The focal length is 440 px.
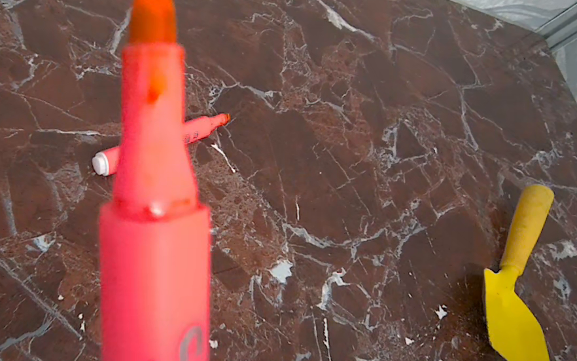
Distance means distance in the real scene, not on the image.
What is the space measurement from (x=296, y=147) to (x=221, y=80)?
0.276ft

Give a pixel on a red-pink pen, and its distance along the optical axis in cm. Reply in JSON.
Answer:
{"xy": [153, 263], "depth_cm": 5.0}

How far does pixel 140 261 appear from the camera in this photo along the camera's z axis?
5.0cm

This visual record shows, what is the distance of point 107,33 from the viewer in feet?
1.062

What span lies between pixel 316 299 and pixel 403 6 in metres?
0.406

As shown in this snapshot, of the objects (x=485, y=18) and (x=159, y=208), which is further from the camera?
(x=485, y=18)

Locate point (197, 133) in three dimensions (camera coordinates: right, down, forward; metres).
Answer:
(-0.068, -0.033, 0.325)

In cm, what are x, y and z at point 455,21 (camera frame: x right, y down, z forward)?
(20.7, -19.7, 67.3)

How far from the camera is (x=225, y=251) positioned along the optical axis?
313 millimetres

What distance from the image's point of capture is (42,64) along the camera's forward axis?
27.9cm

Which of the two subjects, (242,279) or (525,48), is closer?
(242,279)

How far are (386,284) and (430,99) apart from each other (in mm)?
239

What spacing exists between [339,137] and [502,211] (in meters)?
0.207

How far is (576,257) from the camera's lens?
1.921 feet

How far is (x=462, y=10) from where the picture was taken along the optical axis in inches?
27.59

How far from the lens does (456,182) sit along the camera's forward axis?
20.27 inches

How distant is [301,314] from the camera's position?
0.332m

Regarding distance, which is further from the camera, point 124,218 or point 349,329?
point 349,329
